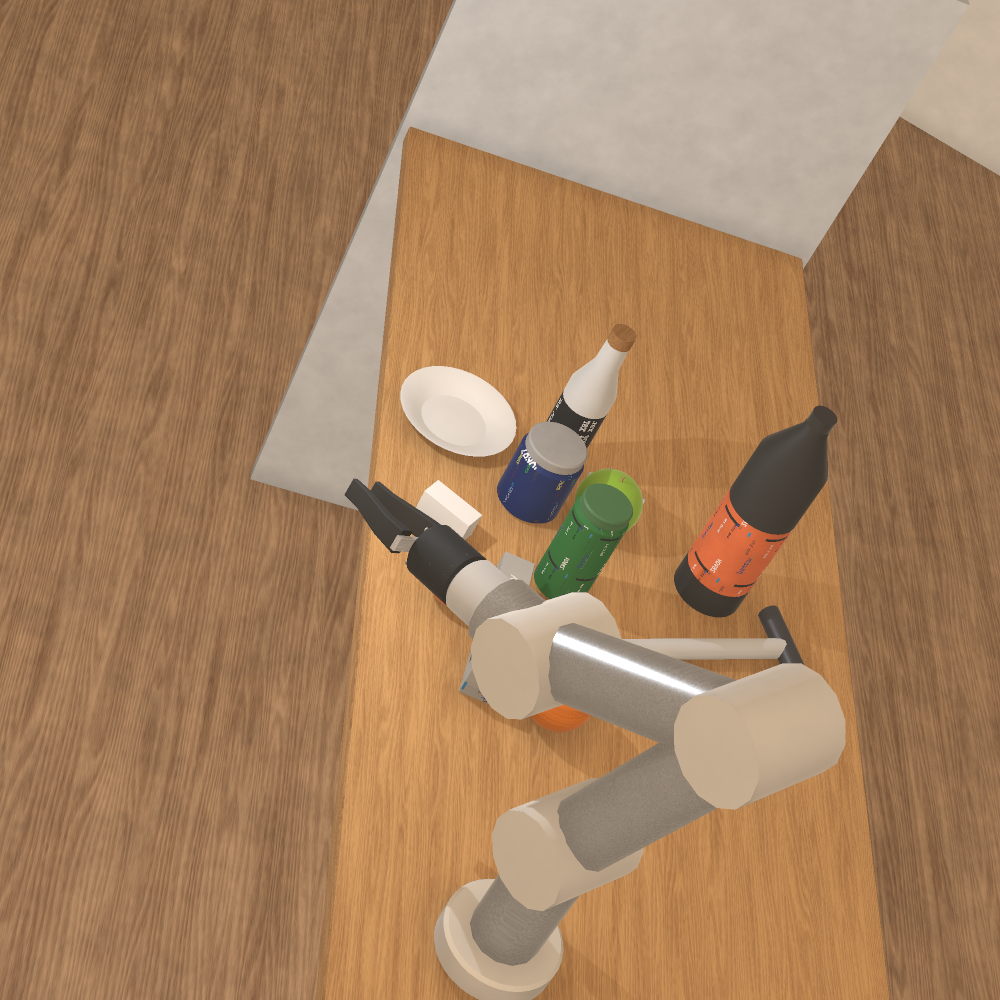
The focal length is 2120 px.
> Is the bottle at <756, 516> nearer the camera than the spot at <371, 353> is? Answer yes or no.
Yes
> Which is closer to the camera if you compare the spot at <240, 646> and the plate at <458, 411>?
The plate at <458, 411>
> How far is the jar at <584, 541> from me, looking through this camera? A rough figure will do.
8 feet
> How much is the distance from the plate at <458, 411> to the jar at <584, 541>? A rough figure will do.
1 foot
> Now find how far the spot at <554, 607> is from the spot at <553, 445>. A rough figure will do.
2 feet
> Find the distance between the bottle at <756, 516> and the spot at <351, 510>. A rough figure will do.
4 feet
